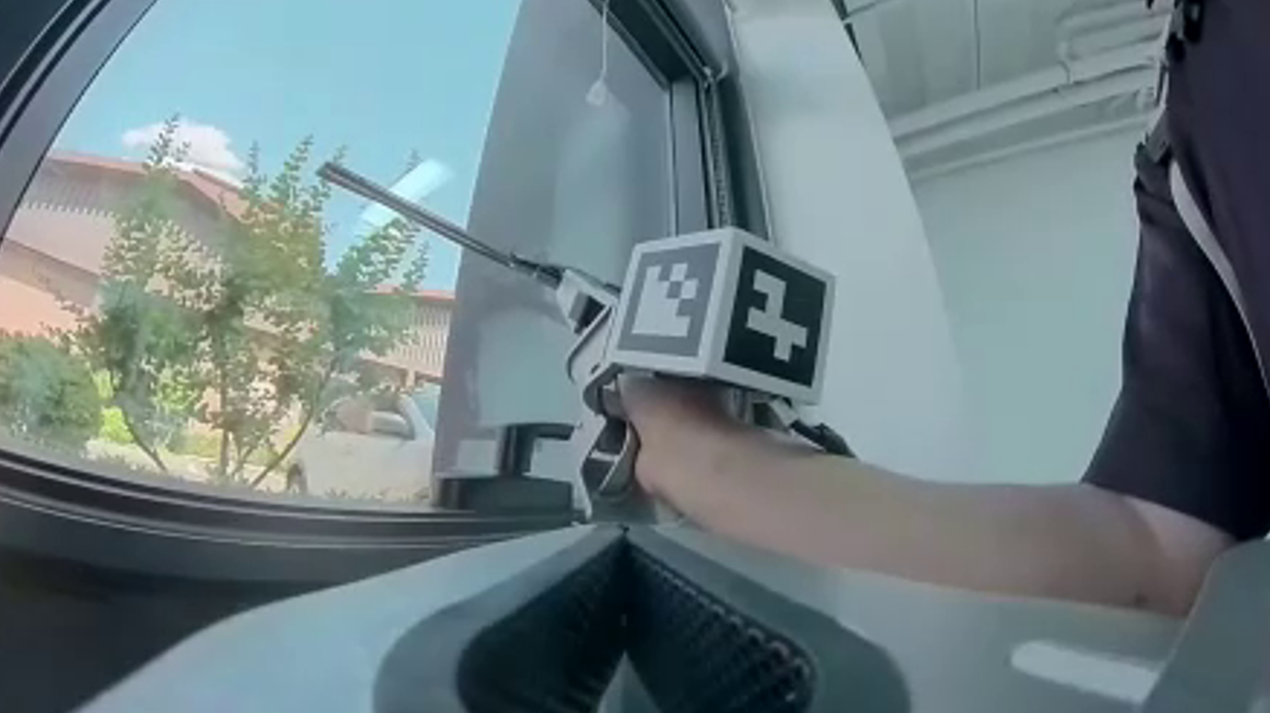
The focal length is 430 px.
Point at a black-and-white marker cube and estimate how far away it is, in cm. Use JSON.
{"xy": [720, 305], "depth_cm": 17.0}
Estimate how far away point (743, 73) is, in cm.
80.6
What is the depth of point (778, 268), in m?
0.183
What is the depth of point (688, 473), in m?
0.203
